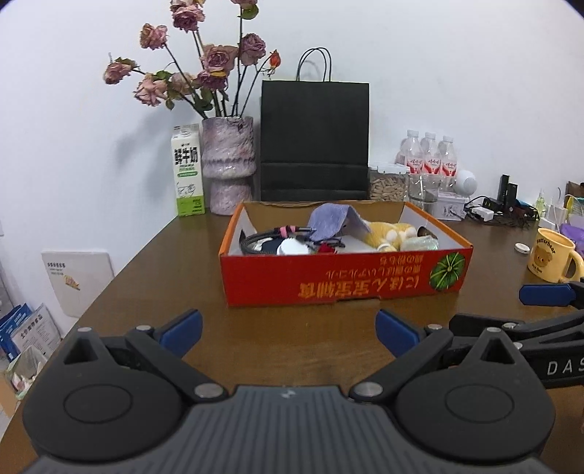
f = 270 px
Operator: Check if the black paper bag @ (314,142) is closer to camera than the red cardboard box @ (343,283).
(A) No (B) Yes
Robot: (A) No
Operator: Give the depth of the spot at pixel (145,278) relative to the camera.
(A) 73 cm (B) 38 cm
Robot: (B) 38 cm
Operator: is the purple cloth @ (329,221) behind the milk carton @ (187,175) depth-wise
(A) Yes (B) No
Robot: (B) No
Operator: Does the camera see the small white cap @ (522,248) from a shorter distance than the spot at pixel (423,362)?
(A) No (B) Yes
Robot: (A) No
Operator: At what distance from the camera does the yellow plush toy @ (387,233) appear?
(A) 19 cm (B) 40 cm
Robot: (B) 40 cm
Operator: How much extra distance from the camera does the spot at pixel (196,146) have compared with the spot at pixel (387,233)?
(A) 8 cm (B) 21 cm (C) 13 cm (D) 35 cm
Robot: (B) 21 cm
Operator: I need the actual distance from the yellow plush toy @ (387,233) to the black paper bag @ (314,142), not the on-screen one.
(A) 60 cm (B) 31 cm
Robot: (B) 31 cm
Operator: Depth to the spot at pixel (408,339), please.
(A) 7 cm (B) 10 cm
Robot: (B) 10 cm
